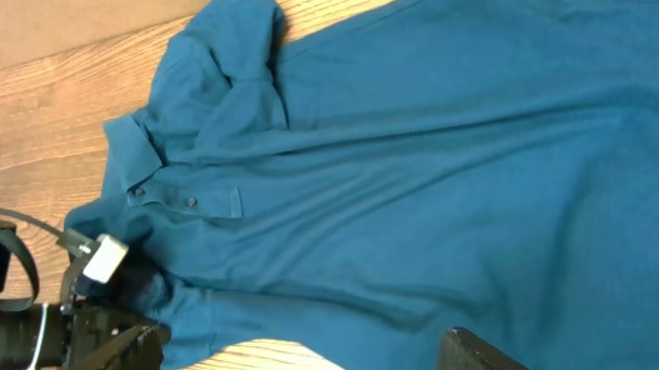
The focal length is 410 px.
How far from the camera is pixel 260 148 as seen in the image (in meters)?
0.434

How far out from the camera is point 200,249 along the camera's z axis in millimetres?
448

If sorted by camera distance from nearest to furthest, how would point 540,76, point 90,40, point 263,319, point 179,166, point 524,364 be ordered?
point 524,364, point 540,76, point 263,319, point 179,166, point 90,40

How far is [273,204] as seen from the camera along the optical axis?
434 millimetres

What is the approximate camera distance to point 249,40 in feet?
1.404

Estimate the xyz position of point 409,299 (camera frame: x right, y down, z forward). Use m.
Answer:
(0.073, 0.105, 0.376)

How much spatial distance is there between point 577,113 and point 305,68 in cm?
26.2

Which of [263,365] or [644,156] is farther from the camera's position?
[263,365]

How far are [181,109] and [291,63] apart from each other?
134 mm

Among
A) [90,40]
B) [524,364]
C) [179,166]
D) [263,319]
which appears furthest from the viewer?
[90,40]

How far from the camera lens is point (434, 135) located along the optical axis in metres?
0.401

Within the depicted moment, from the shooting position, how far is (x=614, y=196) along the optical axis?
1.138 ft

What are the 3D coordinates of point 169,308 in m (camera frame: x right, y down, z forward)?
(-0.181, 0.139, 0.439)

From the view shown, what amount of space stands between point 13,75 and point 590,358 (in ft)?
2.720

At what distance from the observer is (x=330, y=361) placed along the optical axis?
0.389 meters

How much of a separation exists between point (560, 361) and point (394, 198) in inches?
7.51

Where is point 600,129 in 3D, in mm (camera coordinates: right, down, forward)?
(226, -46, 358)

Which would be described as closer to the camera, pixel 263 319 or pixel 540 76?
pixel 540 76

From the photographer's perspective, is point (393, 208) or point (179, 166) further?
point (179, 166)

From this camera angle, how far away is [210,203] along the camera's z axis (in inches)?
17.96

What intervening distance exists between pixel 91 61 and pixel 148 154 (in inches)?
8.24

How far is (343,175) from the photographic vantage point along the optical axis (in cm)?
41.7

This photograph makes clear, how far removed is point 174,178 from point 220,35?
0.563 ft
